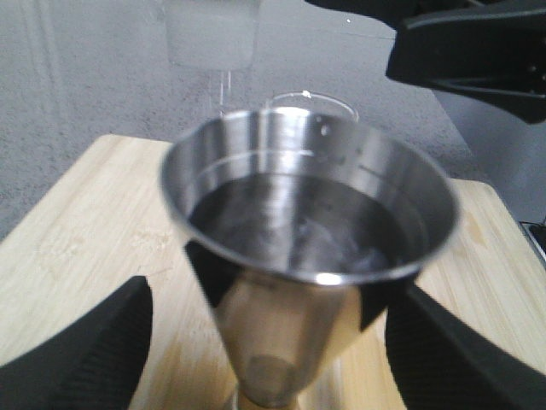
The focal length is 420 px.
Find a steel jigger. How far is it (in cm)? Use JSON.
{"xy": [311, 213], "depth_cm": 8.9}
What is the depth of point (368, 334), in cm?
18.1
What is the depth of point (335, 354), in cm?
8.6
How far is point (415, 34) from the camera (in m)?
0.149
